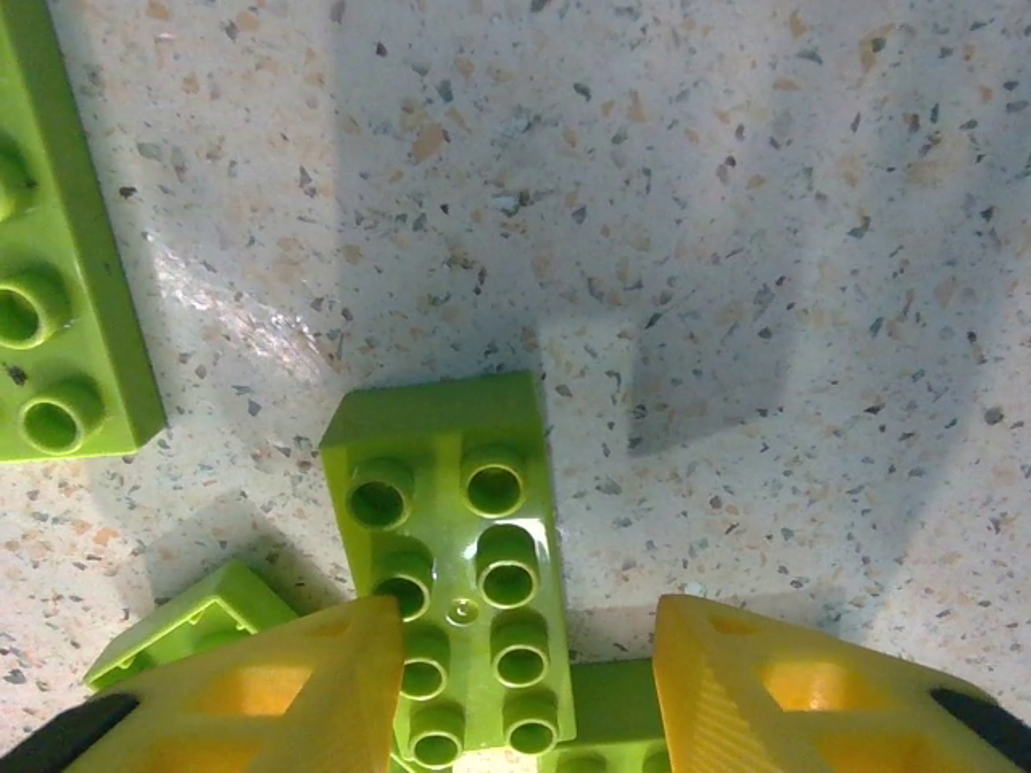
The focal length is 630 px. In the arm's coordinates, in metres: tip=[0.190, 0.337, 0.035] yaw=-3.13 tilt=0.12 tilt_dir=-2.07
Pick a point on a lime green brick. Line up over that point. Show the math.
Lime green brick: pixel (459, 564)
Where the gripper would land: (525, 606)
Offset right in the picture ≈ -0.010 m
Offset up in the picture ≈ 0.007 m
Picture right, in the arm's axes = (cos(yaw), sin(yaw)) = (cos(-3.13), sin(-3.13)) = (-1.000, -0.012)
Picture up, in the arm's axes = (-sin(yaw), cos(yaw)) = (0.012, -1.000)
Move = offset right × picture right + offset up × picture up = -0.010 × (-1.000, -0.012) + 0.007 × (0.012, -1.000) = (0.010, -0.007) m
Target = tip + move = (0.190, 0.337) + (0.010, -0.007) = (0.200, 0.330) m
Distance to move = √(0.010² + (-0.007)²) = 0.012 m
Already lined up (within 0.02 m)? 0.012 < 0.02, so yes
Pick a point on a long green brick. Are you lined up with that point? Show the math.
Long green brick: pixel (49, 274)
Where the gripper would land: (525, 606)
Offset right in the picture ≈ -0.064 m
Offset up in the picture ≈ 0.052 m
Picture right, in the arm's axes = (cos(yaw), sin(yaw)) = (cos(-3.13), sin(-3.13)) = (-1.000, -0.012)
Picture up, in the arm's axes = (-sin(yaw), cos(yaw)) = (0.012, -1.000)
Move = offset right × picture right + offset up × picture up = -0.064 × (-1.000, -0.012) + 0.052 × (0.012, -1.000) = (0.065, -0.051) m
Target = tip + move = (0.190, 0.337) + (0.065, -0.051) = (0.255, 0.286) m
Distance to move = √(0.065² + (-0.051)²) = 0.083 m
Lined up (within 0.02 m)? 0.083 ≥ 0.02, so no
